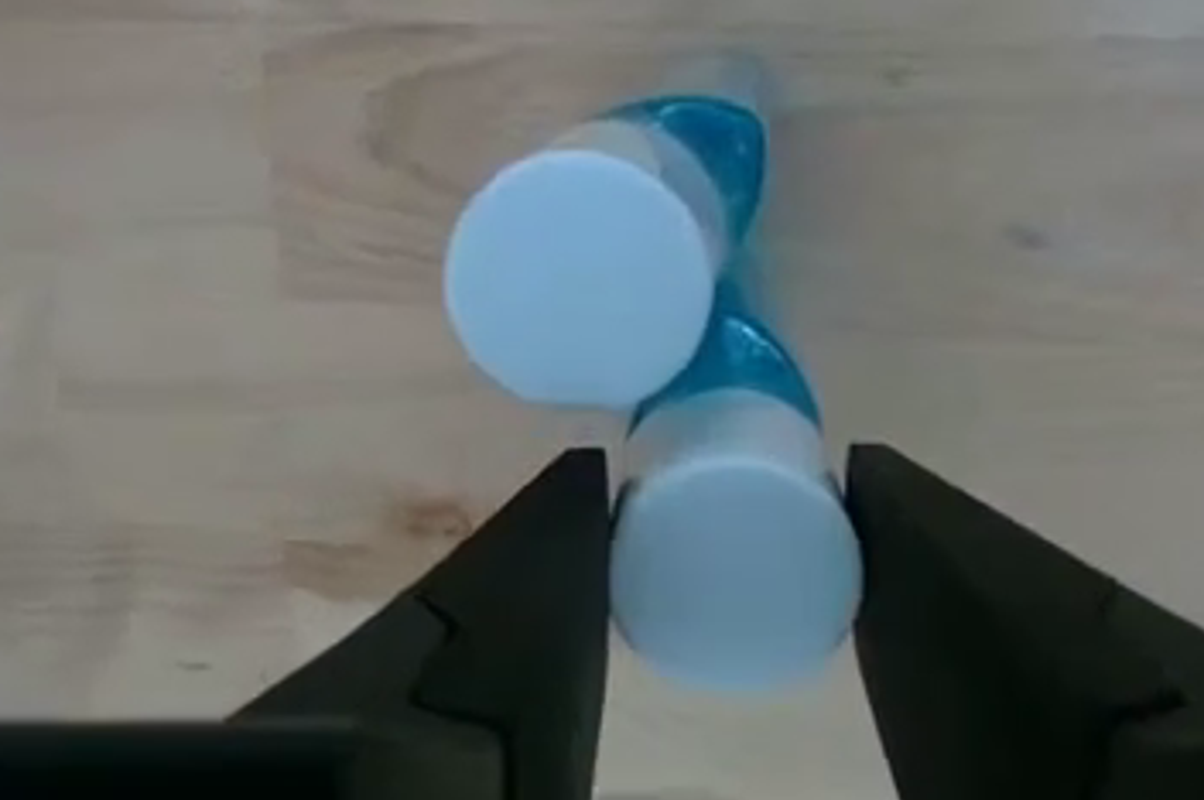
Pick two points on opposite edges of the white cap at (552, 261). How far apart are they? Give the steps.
Actual span: about 2.2 cm
Edge pixels: (450, 255), (716, 272)
Span in the image = sqrt((716 - 450)^2 + (272 - 255)^2) = 267 px
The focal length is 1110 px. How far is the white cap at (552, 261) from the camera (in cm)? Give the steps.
Distance = focal length * actual span / span in the image = 1110 * 2.2 / 267 = 9.1 cm
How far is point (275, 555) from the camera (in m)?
0.20
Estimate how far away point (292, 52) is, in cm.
18.0
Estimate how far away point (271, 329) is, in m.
0.19
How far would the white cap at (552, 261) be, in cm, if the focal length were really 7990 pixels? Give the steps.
Distance = focal length * actual span / span in the image = 7990 * 2.2 / 267 = 65.8 cm
